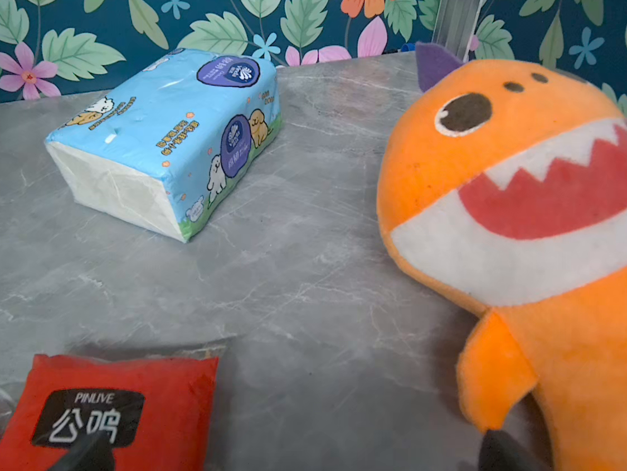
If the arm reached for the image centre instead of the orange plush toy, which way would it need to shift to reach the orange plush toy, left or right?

right

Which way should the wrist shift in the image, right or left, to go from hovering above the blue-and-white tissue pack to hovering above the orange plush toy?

right

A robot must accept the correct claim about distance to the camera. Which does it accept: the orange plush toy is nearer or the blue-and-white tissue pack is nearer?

the orange plush toy is nearer

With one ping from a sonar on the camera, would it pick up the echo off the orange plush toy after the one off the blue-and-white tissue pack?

no

